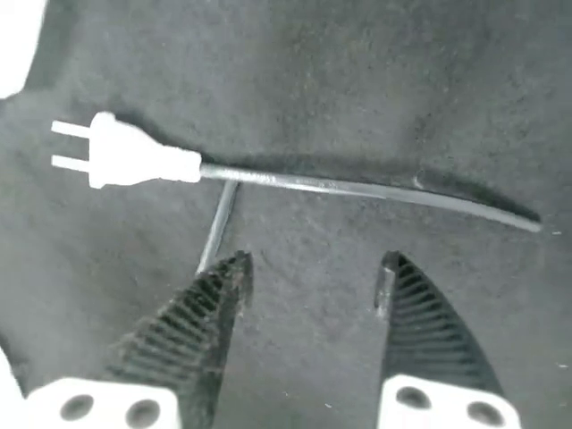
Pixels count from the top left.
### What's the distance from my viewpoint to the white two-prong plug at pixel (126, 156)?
15.2cm

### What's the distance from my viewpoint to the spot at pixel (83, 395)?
7.5cm

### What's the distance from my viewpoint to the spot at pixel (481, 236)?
15.9cm

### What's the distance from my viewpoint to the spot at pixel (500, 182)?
14.9cm

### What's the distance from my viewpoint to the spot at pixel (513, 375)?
18.7cm

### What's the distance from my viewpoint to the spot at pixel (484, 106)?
13.9cm

